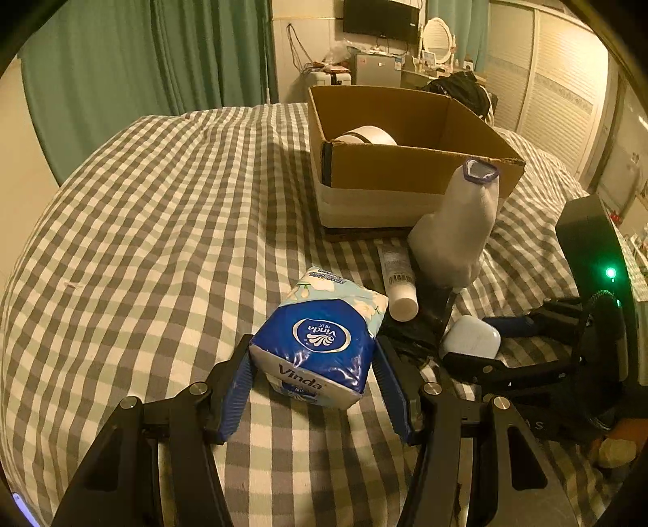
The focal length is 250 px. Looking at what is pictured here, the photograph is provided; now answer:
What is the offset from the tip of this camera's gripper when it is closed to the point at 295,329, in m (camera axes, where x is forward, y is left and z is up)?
(-0.026, 0.008, 0.012)

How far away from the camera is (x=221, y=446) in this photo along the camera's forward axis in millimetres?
73

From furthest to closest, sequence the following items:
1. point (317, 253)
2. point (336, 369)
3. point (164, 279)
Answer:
point (317, 253)
point (164, 279)
point (336, 369)

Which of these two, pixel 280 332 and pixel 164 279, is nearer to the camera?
pixel 280 332

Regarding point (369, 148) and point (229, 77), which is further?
point (229, 77)

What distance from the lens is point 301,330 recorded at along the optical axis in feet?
0.343

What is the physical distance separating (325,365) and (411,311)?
8.4cm

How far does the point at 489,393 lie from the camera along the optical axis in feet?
0.352

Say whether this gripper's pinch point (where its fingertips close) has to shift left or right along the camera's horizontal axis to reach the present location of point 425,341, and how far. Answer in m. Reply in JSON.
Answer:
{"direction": "right", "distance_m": 0.074}

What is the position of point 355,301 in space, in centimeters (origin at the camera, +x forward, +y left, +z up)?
(12.6, -2.1, -1.3)

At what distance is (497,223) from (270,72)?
6.977 ft

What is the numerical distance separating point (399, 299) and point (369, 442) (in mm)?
87

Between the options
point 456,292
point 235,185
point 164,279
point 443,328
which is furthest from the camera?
point 235,185

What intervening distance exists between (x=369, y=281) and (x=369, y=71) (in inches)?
74.83

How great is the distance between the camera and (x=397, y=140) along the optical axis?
0.325 metres

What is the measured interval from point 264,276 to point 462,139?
0.324 metres

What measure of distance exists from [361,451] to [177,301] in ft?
0.401

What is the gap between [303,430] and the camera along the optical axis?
0.315 ft

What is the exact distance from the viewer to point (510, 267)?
7.75 inches

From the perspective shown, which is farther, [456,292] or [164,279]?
[456,292]

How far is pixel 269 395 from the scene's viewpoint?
0.331ft

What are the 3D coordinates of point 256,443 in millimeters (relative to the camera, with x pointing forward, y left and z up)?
(80, 23, -65)

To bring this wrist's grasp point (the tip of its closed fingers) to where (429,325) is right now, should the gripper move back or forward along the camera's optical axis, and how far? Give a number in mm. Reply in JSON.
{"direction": "forward", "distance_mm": 23}

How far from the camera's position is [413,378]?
76 millimetres

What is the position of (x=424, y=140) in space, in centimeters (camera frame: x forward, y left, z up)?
(32.2, -17.3, 21.5)

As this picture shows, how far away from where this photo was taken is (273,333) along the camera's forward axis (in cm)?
10.3

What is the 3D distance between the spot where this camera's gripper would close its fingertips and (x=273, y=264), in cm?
7.4
